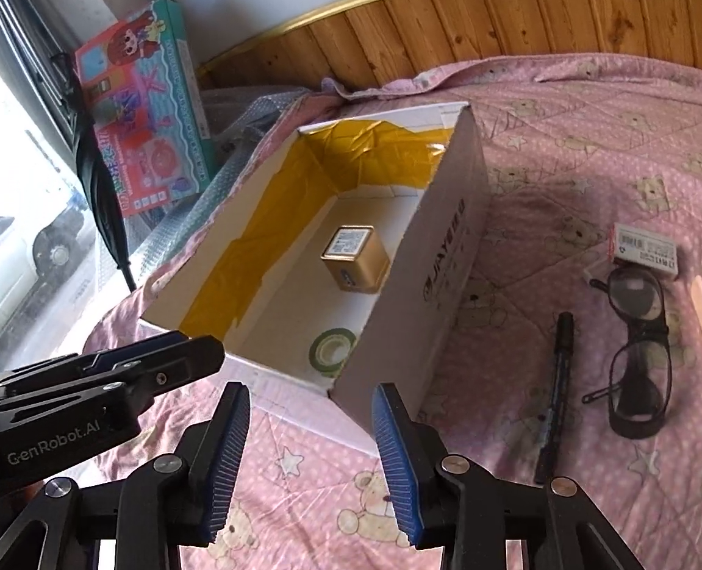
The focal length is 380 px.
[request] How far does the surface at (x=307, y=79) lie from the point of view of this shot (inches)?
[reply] ~30.6 inches.
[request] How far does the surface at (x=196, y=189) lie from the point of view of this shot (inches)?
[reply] ~29.5 inches.
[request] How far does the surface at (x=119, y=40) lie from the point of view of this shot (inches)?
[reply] ~23.9 inches.
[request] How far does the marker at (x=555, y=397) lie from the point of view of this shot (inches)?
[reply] ~9.1 inches.
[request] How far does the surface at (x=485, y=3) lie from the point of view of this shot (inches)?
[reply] ~18.6 inches.
